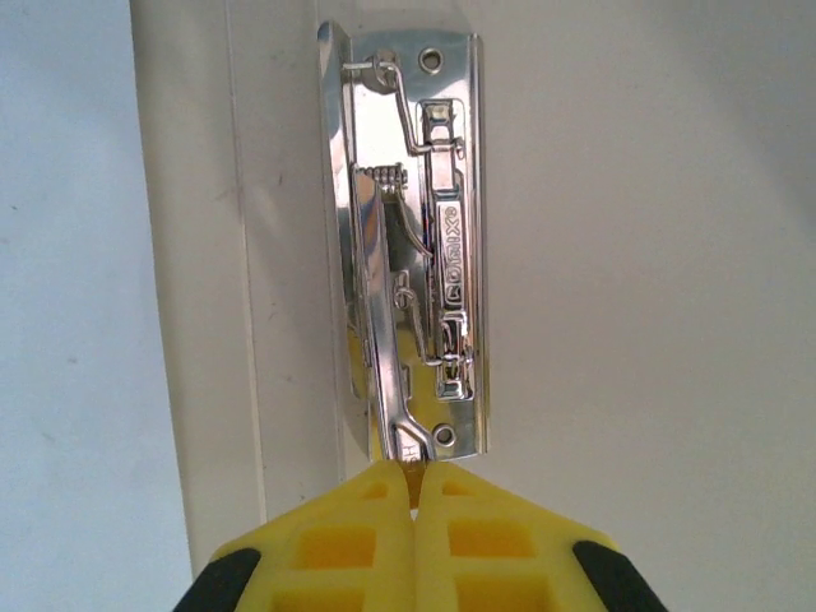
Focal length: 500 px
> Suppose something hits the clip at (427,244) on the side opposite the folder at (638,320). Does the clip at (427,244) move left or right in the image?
right
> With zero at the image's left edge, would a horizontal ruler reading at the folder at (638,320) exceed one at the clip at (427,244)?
yes
